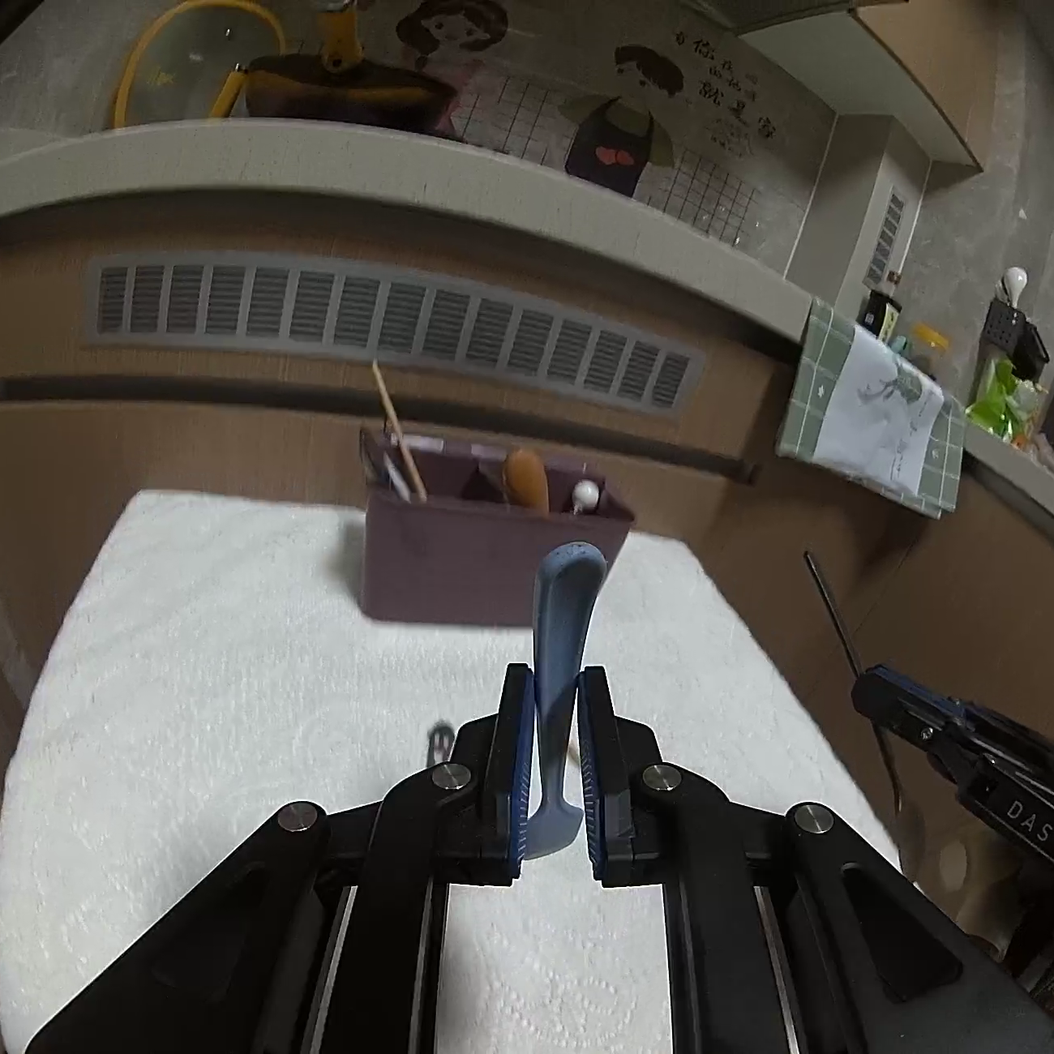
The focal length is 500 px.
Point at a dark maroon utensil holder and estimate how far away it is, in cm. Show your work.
Position in the image: (449, 558)
Opposite edges: (366, 528), (622, 545)
Apparent size = sqrt((622 - 366)^2 + (545 - 528)^2) = 257 px
Real size: about 17.8 cm
Distance = focal length * real size / apparent size = 500 * 17.8 / 257 = 34.6 cm
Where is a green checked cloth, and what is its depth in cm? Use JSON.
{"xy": [827, 342], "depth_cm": 46.5}
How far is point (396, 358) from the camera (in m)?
0.378
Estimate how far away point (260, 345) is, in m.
0.329
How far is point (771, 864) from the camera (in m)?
0.062
